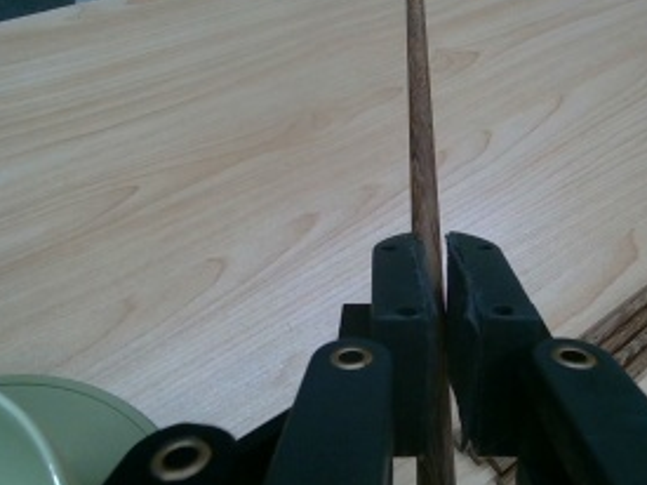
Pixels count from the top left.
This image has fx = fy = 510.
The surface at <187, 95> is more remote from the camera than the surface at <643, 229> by 6.0 cm.
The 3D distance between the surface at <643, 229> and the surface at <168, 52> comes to 29.7 cm.
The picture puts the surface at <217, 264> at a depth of 24.2 cm.
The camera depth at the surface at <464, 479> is 18.5 cm.
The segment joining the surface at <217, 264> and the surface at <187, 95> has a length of 12.1 cm.
